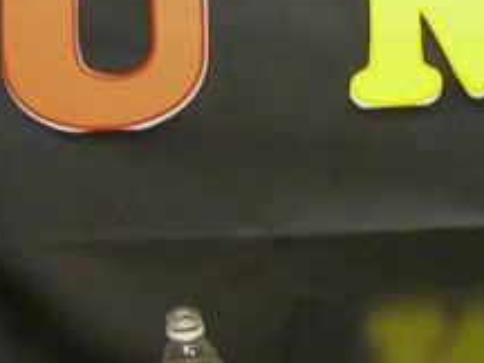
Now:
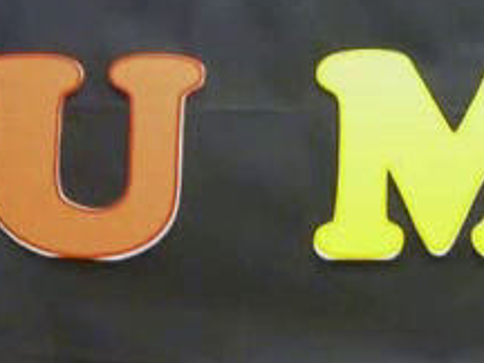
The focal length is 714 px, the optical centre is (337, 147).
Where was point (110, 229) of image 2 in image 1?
[136, 96]
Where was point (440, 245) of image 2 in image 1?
[479, 87]
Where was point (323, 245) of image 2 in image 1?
[360, 93]
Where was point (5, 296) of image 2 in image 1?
[29, 181]
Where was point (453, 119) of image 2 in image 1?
out of view
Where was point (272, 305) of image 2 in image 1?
[311, 163]
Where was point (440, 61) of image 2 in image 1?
out of view
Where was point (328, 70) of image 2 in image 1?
out of view
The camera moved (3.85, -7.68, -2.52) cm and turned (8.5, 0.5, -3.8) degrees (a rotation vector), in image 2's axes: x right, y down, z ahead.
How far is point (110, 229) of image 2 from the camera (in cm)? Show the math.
Match in image 1: (136, 96)
Lens distortion: too large to triangulate
Depth: about 86.3 cm
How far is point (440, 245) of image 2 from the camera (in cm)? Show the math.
Match in image 1: (479, 87)
Lens distortion: too large to triangulate
Depth: about 87.1 cm
